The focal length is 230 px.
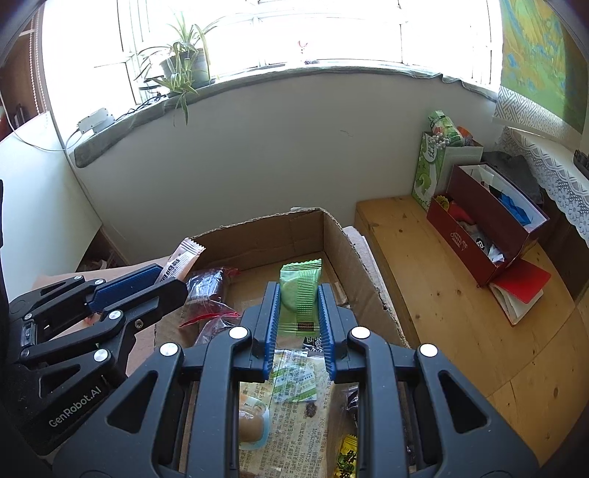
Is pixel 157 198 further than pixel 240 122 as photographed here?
Yes

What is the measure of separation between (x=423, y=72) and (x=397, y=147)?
25.8 cm

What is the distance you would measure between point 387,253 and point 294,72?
51.8 cm

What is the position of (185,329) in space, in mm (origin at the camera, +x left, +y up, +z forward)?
(102, -90, 177)

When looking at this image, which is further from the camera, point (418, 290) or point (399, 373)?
point (418, 290)

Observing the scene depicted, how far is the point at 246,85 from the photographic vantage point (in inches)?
17.88

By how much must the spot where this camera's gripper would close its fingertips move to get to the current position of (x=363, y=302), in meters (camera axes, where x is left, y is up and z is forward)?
(-0.055, -0.021, 0.046)

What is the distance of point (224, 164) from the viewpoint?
58.4 cm

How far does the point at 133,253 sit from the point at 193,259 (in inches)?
34.27

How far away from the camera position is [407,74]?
447 mm

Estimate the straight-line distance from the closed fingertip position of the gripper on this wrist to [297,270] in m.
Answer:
0.01

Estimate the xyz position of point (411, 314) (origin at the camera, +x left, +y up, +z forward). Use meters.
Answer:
(-0.255, -0.183, 0.432)

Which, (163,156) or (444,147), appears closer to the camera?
(444,147)

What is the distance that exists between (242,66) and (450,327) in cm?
140.2

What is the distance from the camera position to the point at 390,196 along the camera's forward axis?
2.420ft

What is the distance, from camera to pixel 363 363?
0.07 meters

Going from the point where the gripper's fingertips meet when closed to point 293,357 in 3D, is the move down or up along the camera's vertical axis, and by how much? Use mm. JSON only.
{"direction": "down", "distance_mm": 50}

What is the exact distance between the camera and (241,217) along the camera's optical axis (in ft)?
2.33

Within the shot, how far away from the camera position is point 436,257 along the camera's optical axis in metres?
0.53

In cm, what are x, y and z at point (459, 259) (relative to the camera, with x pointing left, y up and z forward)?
(-45.2, -7.4, 50.7)

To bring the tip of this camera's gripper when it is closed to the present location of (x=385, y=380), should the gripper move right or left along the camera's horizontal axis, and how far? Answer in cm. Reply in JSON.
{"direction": "right", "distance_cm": 2.6}

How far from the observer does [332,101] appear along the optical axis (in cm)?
50.7

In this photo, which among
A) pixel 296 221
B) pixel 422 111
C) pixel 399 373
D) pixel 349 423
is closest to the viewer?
pixel 399 373

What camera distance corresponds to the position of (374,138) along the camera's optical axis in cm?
58.8

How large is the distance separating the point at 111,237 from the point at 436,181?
1173mm

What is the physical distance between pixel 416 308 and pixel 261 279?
0.39 meters

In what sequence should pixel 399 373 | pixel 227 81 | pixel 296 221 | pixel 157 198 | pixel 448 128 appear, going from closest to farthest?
pixel 399 373, pixel 296 221, pixel 227 81, pixel 448 128, pixel 157 198
